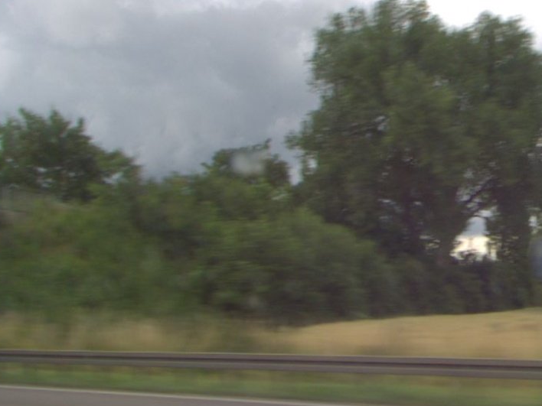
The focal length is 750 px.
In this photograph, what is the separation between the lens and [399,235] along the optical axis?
6316cm

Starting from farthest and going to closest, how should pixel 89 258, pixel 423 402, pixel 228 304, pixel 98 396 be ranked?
pixel 89 258
pixel 228 304
pixel 98 396
pixel 423 402

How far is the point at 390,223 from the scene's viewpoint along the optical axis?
61545mm

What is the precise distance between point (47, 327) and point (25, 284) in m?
7.93

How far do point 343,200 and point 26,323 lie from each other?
35.3 m

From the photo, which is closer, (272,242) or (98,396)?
(98,396)

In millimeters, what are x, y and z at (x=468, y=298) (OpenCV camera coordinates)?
(17035, 7790, 63455)

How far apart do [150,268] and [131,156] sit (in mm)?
10006

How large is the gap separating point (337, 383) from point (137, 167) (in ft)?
96.6

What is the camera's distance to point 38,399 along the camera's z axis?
14659 mm

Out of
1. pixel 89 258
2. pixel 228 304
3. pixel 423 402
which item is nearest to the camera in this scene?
pixel 423 402

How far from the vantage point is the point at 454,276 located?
64.8 m

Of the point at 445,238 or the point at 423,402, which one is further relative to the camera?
the point at 445,238

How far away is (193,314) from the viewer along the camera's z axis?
33202 mm

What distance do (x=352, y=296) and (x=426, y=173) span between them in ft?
91.0

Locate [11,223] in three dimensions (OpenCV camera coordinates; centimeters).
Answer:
(-1178, 112, 3866)

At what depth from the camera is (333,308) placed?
3946 cm

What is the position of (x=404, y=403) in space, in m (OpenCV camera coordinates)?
(2.17, 3.17, 12.10)

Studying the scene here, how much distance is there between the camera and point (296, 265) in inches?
1442

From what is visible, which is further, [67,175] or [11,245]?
[67,175]

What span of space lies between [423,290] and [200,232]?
20616 mm

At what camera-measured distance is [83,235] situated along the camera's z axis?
37372 millimetres

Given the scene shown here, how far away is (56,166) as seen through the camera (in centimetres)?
6264
